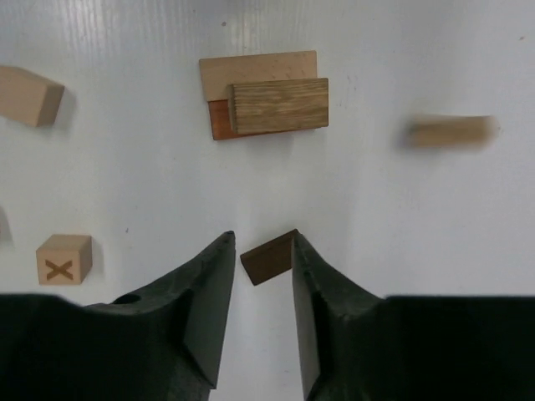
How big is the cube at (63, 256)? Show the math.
Real size ≈ 3.9 cm
Endpoints: (63, 235), (63, 284)
Size in pixels = 284 − 235 = 49 px
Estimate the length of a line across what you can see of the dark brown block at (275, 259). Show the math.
Real size ≈ 3.2 cm
Endpoints: (267, 242), (282, 273)
Size in pixels = √((282 − 267)² + (273 − 242)²) = 34 px
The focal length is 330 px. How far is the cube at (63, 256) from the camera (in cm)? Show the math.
Depth = focal length × real size / size in pixels = 330 × 3.9 / 49 = 26.3 cm
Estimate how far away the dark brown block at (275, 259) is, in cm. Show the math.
Depth = focal length × real size / size in pixels = 330 × 3.2 / 34 = 31.1 cm
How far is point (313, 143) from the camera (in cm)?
28.9
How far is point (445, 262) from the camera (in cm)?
36.4
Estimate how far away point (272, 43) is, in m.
0.26
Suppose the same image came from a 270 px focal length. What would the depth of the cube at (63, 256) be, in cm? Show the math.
Depth = focal length × real size / size in pixels = 270 × 3.9 / 49 = 21.5 cm
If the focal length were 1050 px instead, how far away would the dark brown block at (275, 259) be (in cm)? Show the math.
Depth = focal length × real size / size in pixels = 1050 × 3.2 / 34 = 98.8 cm
